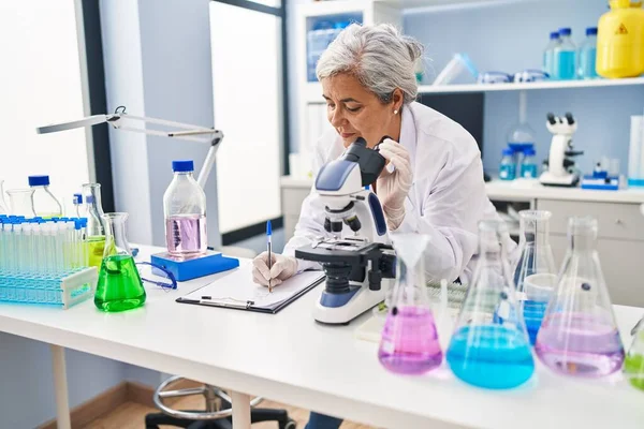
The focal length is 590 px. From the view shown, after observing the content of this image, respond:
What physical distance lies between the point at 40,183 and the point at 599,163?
2.31 meters

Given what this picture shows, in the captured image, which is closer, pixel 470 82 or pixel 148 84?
pixel 148 84

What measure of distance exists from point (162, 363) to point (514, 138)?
97.4 inches

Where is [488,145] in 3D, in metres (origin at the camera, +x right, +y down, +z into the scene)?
(0.90, -0.37, 3.16)

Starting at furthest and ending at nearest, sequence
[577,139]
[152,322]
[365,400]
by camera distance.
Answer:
[577,139] > [152,322] > [365,400]

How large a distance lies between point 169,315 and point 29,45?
53.1 inches

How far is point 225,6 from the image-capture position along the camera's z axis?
3.14m

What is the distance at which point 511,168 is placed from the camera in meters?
2.88

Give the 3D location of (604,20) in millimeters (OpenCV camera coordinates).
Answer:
(1228, -841, 2561)

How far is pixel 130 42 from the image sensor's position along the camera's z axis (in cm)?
223

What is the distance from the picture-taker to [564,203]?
2551mm

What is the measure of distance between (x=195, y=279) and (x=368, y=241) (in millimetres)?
509

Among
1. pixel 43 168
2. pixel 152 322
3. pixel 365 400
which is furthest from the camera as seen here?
pixel 43 168

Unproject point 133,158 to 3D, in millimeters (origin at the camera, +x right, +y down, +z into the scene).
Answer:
(-736, -220, 2305)

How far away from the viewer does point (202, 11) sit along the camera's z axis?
2527 millimetres

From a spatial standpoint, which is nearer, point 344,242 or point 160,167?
point 344,242

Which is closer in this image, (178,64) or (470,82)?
(178,64)

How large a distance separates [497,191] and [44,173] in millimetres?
1870

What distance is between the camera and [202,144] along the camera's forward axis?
2582mm

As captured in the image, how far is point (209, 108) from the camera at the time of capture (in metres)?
2.62

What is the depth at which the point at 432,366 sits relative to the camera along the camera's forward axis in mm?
909

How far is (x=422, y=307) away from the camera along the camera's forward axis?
91cm

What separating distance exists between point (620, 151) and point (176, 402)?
2.36 m
